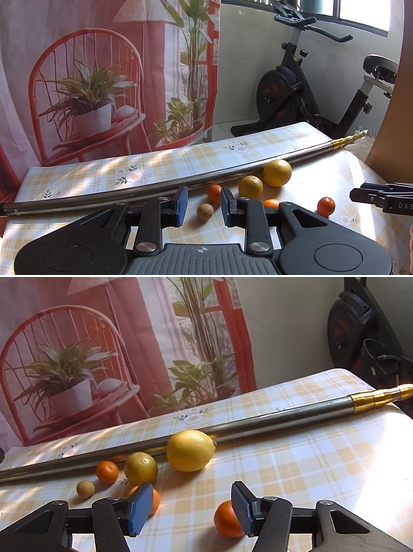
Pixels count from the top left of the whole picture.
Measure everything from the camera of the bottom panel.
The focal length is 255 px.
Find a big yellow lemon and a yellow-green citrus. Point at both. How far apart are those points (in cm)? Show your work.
Big yellow lemon: at (191, 450), depth: about 31.6 cm
Yellow-green citrus: at (141, 468), depth: about 32.7 cm
Gap across the image: about 7.1 cm
Depth gap = 32.7 - 31.6 = 1.1 cm
Distance = sqrt(gap across the image^2 + depth gap^2) = sqrt(7.1^2 + 1.1^2) = 7.2 cm
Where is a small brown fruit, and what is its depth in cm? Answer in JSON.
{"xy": [86, 490], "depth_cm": 34.5}
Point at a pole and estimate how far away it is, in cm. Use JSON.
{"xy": [237, 427], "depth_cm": 35.7}
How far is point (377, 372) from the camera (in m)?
0.57
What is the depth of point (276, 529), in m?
0.07
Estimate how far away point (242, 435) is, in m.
0.36
